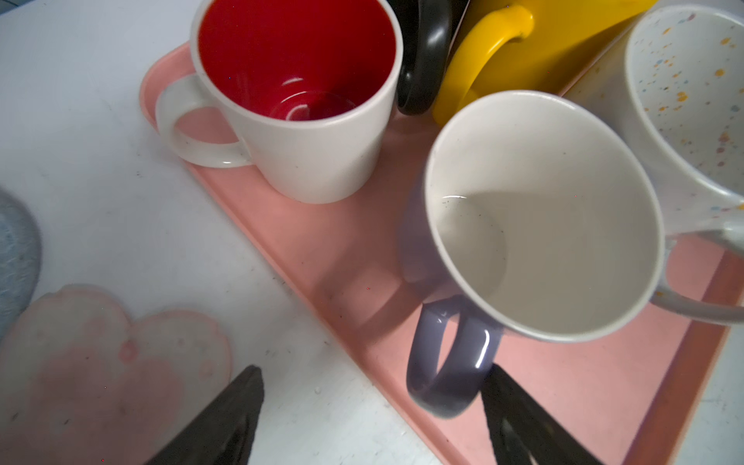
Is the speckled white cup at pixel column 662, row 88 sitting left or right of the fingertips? Going by the photo, right.
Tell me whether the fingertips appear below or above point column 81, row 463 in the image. The fingertips appear above point column 81, row 463 in the image.
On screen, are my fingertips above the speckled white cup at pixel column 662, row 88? No.
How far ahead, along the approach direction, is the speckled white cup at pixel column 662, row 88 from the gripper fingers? 9.4 centimeters forward.
